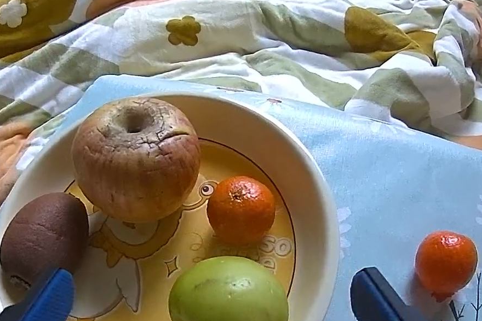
distance from the wrinkled brown apple at (136, 155) to the large green apple at (228, 305) is roughly 3.1 in
To grasp the wrinkled brown apple at (136, 155), the gripper must open about 2.6 in.
In this image, the depth of the wrinkled brown apple at (136, 155) is roughly 6.1 in.
